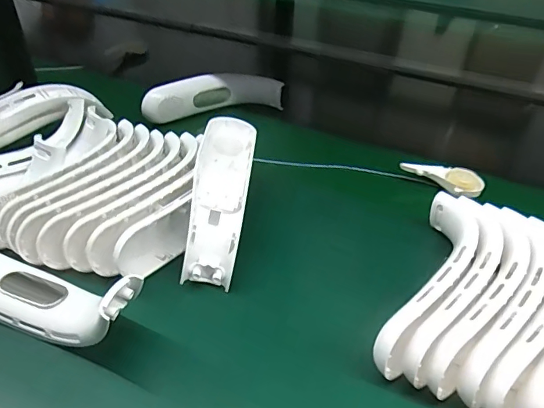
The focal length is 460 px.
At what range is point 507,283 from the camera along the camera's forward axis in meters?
0.352

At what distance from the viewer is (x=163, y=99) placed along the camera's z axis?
0.628 meters

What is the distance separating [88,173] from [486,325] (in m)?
0.373

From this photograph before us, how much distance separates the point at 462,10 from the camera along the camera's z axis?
5.842 feet

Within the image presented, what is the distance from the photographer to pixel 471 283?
350 millimetres

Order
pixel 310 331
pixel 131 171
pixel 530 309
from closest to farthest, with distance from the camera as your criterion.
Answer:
1. pixel 530 309
2. pixel 310 331
3. pixel 131 171

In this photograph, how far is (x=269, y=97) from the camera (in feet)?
2.225

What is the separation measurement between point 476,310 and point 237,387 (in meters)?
0.182

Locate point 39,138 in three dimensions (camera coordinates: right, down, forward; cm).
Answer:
(-25.1, -7.1, 49.6)

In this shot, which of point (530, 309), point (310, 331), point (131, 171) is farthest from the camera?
point (131, 171)

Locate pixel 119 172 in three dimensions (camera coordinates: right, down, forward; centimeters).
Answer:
(-15.1, -3.1, 45.4)

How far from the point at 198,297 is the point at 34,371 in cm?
13.2

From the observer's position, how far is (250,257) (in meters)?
0.431

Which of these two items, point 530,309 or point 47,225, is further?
point 47,225

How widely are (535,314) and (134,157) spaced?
39.0 centimetres

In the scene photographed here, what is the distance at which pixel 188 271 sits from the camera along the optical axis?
392mm

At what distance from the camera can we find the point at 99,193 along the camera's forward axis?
16.82 inches

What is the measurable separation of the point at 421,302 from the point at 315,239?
0.154 meters

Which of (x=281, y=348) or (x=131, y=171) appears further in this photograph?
(x=131, y=171)

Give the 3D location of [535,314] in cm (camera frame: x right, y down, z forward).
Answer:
(18.9, 7.9, 32.9)

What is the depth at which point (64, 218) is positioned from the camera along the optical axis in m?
0.401

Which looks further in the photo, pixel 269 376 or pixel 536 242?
pixel 536 242

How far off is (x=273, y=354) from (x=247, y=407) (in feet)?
0.156
